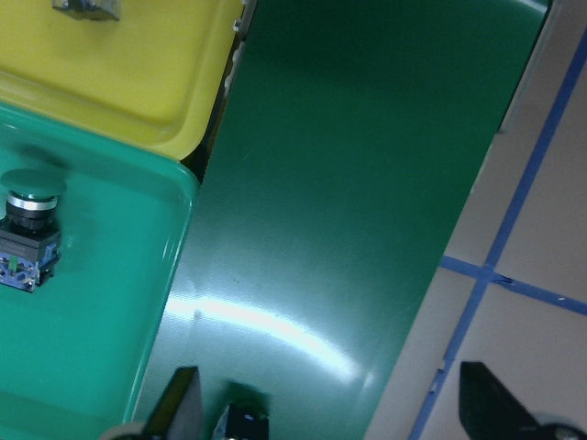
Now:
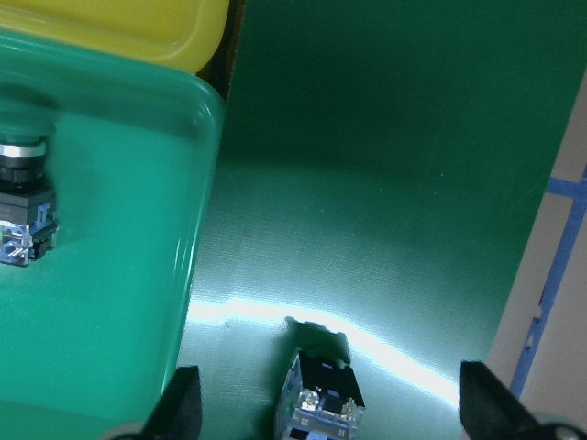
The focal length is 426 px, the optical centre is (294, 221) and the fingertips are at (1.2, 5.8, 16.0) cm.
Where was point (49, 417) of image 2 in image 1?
[37, 408]
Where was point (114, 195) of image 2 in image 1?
[107, 239]
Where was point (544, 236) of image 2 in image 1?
[450, 306]
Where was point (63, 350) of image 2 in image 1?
[54, 357]
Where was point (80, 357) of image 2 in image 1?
[67, 364]
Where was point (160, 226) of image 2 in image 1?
[142, 267]
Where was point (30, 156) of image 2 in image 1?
[44, 209]
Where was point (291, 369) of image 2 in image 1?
[222, 416]
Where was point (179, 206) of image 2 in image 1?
[158, 254]
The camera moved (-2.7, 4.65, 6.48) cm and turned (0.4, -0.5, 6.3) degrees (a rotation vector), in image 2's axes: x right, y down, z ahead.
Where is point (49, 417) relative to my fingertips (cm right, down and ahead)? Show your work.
In image 1: (37, 408)
Lens distortion: small
With the camera's turn undone = (37, 408) rotated by (-0.4, 0.5, -6.3) degrees = (63, 437)
Disparity in y = 437 - 417 = 20 px
Pixels from centre = 437 - 221 = 216 px
Depth = (focal length × move down - pixels from centre × move ahead) / disparity = (426 × 4.65 - 216 × 6.48) / 20 = (1980.9 - 1399.68) / 20 = 581.22 / 20 = 29.1 cm
Right of the camera = (x - centre x) × depth / focal length = (49 - 294) × 29.1 / 426 = -16.7 cm
Down from the camera = (y - centre y) × depth / focal length = (417 - 221) × 29.1 / 426 = 13.4 cm
From the fingertips = (right, down, depth) - fingertips = (-16.7, 13.4, 29.1) - (1.2, 5.8, 16.0) = (-17.9, 7.6, 13.1) cm
Is that point where the fingertips would close? no
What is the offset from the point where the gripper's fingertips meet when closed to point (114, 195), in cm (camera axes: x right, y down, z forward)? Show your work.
In image 1: (107, 239)
Lens distortion: small
With the camera's turn undone = (107, 239) rotated by (-0.4, 0.5, -6.3) degrees = (115, 262)
Disparity in y = 262 - 195 = 67 px
Pixels from centre = 262 - 221 = 41 px
Depth = (focal length × move down - pixels from centre × move ahead) / disparity = (426 × 4.65 - 41 × 6.48) / 67 = (1980.9 - 265.68) / 67 = 1715.22 / 67 = 25.6 cm
Right of the camera = (x - centre x) × depth / focal length = (114 - 294) × 25.6 / 426 = -10.8 cm
Down from the camera = (y - centre y) × depth / focal length = (195 - 221) × 25.6 / 426 = -1.6 cm
From the fingertips = (right, down, depth) - fingertips = (-10.8, -1.6, 25.6) - (1.2, 5.8, 16.0) = (-12.0, -7.4, 9.6) cm
Is that point where the fingertips would close? no
